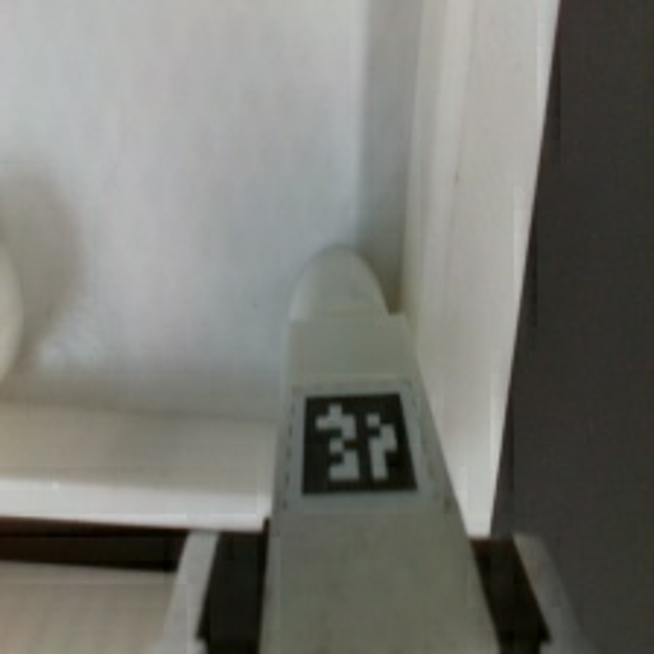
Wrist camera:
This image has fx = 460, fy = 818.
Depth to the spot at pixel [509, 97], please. 11.5 cm.
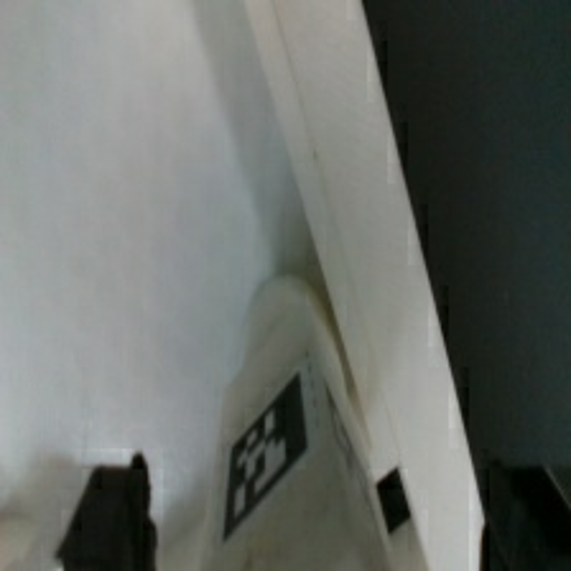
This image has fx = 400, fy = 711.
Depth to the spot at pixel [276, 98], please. 10.9 cm.
